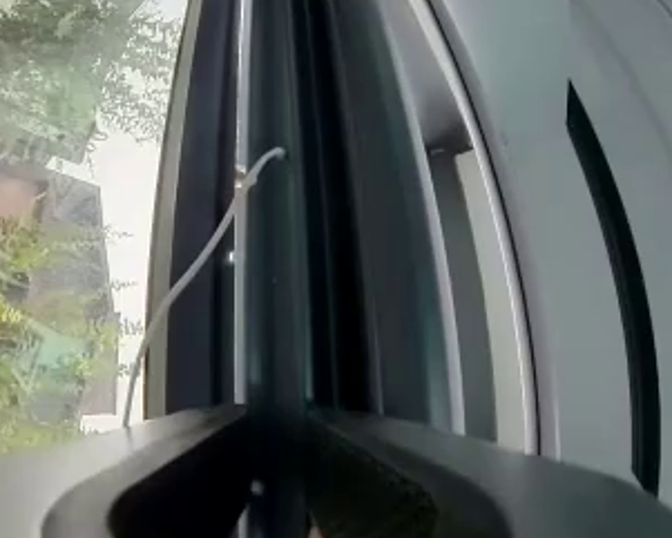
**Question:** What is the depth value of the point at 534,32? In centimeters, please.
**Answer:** roughly 45.2 cm

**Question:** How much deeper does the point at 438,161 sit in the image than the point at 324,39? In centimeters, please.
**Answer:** roughly 67.2 cm

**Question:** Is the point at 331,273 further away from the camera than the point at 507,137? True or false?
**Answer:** false

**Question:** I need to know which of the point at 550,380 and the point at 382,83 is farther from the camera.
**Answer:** the point at 550,380

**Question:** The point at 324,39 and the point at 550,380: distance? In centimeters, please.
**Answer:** roughly 23.2 cm

